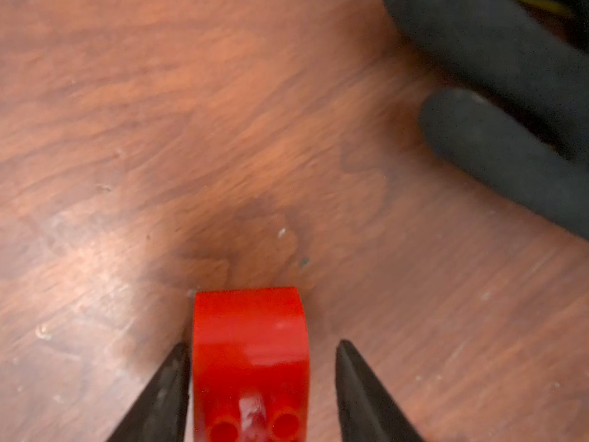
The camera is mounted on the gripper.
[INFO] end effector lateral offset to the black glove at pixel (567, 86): Right 7.7 cm
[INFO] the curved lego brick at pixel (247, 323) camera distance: 8.2 cm
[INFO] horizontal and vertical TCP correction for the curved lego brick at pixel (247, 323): Left 0.5 cm / up 1.9 cm
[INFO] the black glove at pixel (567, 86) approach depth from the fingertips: 1.7 cm
